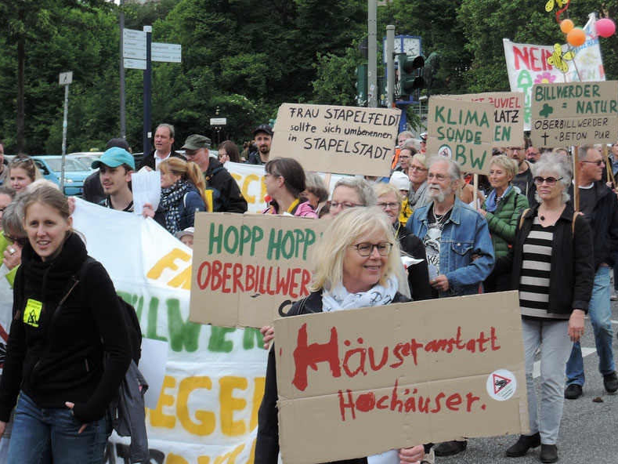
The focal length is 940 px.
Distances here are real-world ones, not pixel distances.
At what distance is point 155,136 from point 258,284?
4625 millimetres

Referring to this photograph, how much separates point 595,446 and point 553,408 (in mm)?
506

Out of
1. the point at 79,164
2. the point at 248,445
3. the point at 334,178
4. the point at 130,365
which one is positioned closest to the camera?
the point at 130,365

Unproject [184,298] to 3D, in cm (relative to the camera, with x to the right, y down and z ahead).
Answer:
(-67, 35, 503)

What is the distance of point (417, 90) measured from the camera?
14.6 meters

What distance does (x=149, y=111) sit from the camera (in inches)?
754

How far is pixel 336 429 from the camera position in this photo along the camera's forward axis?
9.47ft

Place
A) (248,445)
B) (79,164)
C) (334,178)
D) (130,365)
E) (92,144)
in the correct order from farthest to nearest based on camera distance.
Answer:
(92,144) → (79,164) → (334,178) → (248,445) → (130,365)

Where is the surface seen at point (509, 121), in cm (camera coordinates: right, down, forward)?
(193, -106, 907)

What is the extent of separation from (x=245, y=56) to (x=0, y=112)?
12.0 metres

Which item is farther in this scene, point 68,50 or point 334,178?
point 68,50

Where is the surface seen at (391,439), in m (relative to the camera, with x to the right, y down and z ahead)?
(0.26, 0.65, 2.96)

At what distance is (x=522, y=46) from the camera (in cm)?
1652

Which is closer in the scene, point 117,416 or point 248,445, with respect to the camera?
point 117,416

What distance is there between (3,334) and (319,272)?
6.07ft

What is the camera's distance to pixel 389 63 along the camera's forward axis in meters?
14.1

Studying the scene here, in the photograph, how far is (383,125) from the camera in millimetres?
7493

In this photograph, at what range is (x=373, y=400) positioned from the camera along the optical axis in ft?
9.61

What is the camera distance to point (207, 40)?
48.1 m

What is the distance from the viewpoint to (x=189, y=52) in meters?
46.9

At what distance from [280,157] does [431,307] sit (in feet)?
9.74

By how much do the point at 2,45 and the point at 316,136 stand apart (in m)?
34.7

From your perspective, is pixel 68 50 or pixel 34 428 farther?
pixel 68 50
